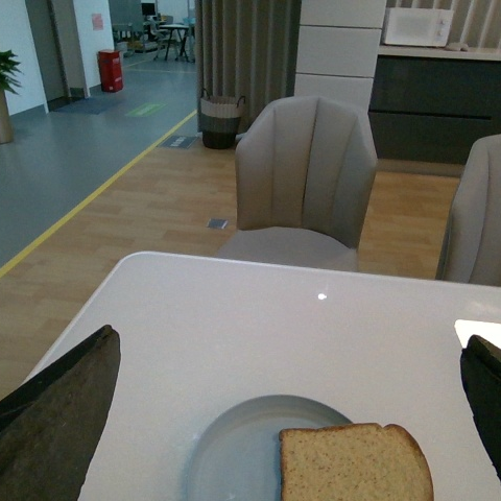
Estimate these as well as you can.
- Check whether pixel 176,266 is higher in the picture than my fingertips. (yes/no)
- Yes.
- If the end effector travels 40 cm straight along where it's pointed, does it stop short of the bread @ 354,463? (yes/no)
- No.
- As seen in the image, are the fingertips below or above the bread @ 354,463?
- The fingertips appear above the bread @ 354,463 in the image.
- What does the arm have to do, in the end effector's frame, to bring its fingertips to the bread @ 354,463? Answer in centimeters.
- You'd move 9.0 cm to the right, 30.0 cm down and 16.5 cm forward.
